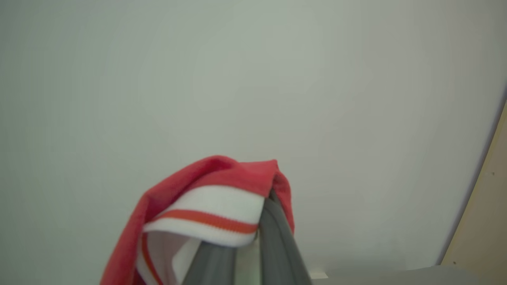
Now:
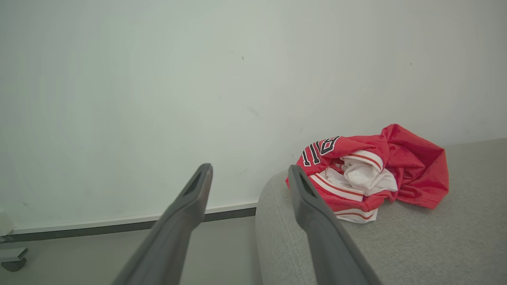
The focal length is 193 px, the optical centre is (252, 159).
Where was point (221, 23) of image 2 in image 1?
[171, 110]
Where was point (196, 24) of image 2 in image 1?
[144, 104]
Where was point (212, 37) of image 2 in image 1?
[157, 120]
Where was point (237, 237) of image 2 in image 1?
out of view
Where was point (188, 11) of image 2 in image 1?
[139, 90]
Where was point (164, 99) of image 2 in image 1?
[80, 167]
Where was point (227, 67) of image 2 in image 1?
[167, 153]
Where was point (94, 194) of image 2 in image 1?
out of view
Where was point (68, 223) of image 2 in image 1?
out of view
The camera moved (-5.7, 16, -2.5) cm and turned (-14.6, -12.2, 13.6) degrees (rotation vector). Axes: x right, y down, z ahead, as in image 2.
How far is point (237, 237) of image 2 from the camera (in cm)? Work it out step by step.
Same point in image 1: out of view, so can't triangulate
Estimated depth ~ 71.8 cm
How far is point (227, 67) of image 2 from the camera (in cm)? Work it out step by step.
Same point in image 1: (167, 153)
Lens distortion: small
With the camera's turn undone = (167, 153) rotated by (14.6, 12.2, -13.6) degrees = (206, 120)
Shift in y = 120 - 67 = 53 px
Pixels from centre = 120 - 159 = -39 px
Depth = (focal length * move down - pixels from centre * move ahead) / shift = (193 * 16 - (-39) * (-2.5)) / 53 = (3088 - 97.5) / 53 = 2990.5 / 53 = 56.4 cm
